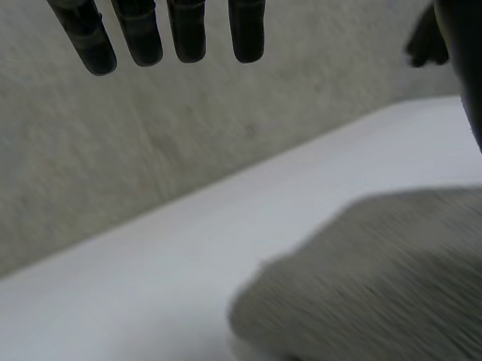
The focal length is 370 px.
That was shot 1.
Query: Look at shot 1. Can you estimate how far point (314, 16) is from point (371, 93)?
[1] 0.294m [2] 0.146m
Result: [1]
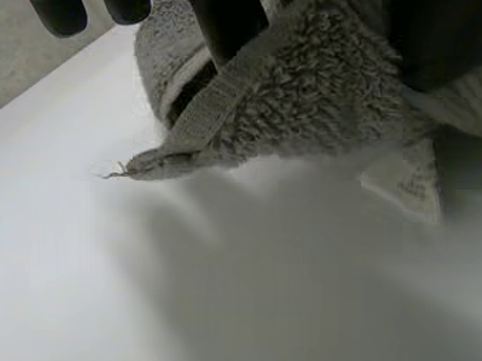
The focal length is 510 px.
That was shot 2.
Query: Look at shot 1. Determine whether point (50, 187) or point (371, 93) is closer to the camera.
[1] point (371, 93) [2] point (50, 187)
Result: [2]
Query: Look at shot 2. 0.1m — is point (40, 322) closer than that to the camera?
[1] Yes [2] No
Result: [2]
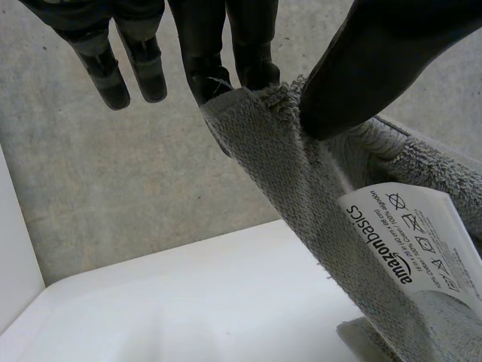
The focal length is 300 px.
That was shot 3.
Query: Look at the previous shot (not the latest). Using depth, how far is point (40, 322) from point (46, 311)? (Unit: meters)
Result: 0.007m
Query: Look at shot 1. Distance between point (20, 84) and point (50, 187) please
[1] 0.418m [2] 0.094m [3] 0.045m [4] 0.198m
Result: [4]
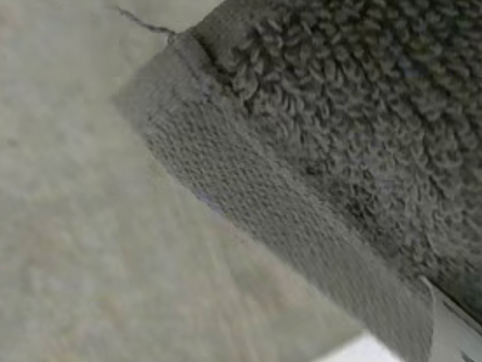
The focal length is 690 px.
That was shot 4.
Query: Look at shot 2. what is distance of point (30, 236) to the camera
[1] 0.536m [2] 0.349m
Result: [2]
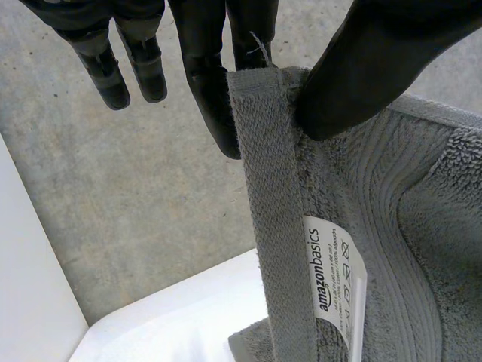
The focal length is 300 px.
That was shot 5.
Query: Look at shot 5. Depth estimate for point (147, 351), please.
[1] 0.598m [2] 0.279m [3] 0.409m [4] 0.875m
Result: [3]
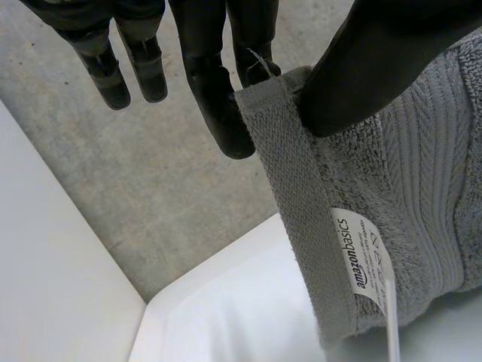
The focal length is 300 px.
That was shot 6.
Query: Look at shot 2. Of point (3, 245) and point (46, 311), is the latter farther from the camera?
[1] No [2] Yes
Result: [1]
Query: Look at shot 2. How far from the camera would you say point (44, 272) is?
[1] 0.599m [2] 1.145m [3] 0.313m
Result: [3]
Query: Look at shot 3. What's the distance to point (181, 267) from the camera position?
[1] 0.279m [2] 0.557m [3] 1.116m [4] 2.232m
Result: [2]
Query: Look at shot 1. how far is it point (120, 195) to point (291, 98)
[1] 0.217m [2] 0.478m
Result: [2]
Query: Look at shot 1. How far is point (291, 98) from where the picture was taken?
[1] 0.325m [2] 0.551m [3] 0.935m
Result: [3]
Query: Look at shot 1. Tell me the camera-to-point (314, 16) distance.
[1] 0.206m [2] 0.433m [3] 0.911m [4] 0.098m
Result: [3]
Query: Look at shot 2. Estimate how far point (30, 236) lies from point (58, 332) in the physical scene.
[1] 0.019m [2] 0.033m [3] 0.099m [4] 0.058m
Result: [3]
